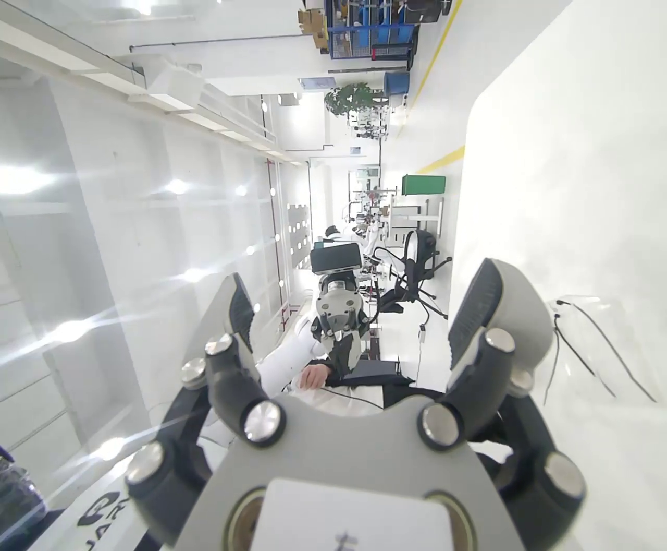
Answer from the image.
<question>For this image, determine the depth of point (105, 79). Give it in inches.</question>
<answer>Around 150 in.</answer>
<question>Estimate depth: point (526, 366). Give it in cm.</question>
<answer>Point (526, 366) sits about 8 cm away.</answer>
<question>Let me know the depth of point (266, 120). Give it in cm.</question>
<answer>It's 670 cm away.</answer>
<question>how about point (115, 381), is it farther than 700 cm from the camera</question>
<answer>no</answer>
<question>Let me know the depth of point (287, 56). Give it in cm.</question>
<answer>Depth: 443 cm.</answer>
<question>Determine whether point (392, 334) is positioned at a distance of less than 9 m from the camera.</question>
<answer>yes</answer>
